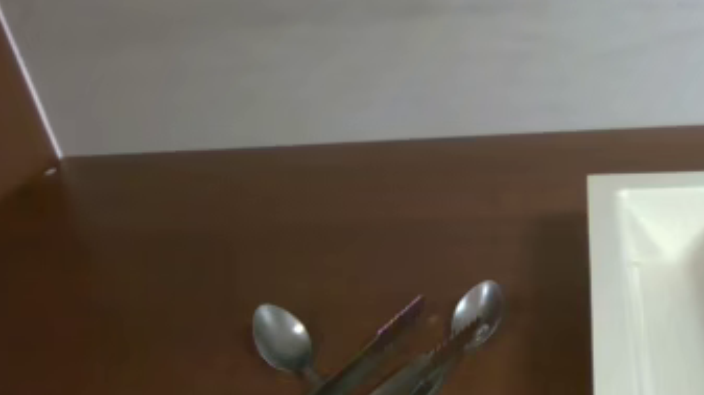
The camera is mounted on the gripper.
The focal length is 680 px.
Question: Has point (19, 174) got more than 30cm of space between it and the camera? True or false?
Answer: true

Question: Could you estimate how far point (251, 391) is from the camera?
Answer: 37.6cm

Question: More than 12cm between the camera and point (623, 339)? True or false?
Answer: true

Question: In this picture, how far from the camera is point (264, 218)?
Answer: 55.4cm

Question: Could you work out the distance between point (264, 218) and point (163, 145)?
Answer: 21.8cm

